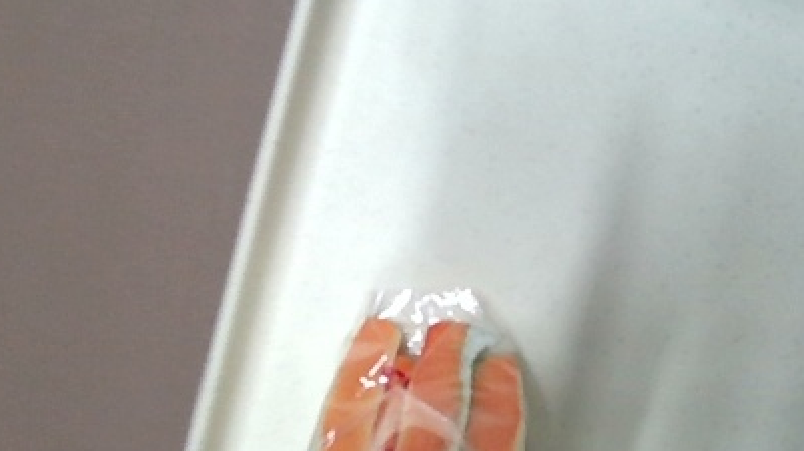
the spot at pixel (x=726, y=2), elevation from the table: 0.0 centimetres
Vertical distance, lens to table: 18.4 centimetres
